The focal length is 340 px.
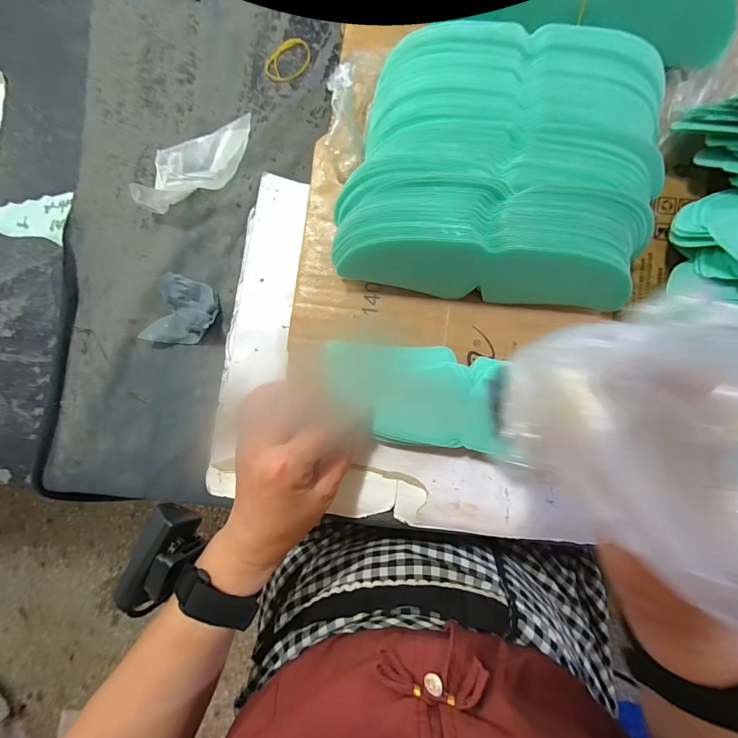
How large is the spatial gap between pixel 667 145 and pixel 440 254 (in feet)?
0.747

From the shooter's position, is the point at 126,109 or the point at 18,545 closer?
the point at 126,109

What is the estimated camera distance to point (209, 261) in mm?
320

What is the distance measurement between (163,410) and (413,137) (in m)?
0.320

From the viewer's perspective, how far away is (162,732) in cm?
22.3

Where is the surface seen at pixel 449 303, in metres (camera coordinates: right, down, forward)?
(0.072, -0.059, 0.304)

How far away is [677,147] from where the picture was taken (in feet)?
0.963

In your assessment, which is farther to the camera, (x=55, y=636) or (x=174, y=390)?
(x=55, y=636)

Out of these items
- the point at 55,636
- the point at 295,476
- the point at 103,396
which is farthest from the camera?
the point at 55,636

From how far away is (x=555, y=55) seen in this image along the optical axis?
0.264 m

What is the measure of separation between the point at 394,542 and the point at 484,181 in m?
0.342

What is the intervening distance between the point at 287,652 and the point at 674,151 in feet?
1.815

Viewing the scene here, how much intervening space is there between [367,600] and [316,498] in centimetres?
12.3

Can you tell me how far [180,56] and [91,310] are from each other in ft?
0.873

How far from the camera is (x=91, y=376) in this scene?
0.991 feet

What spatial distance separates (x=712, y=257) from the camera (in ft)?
0.884

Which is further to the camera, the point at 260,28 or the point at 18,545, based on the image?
the point at 18,545

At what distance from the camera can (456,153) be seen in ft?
0.844

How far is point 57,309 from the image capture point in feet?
1.031

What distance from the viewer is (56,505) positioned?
1.017 metres

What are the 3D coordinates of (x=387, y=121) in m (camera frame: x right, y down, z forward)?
(0.015, -0.199, 0.270)

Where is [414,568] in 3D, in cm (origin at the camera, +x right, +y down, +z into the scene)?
(4.3, 18.8, 31.7)

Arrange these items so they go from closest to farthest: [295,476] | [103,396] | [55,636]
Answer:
[295,476] → [103,396] → [55,636]
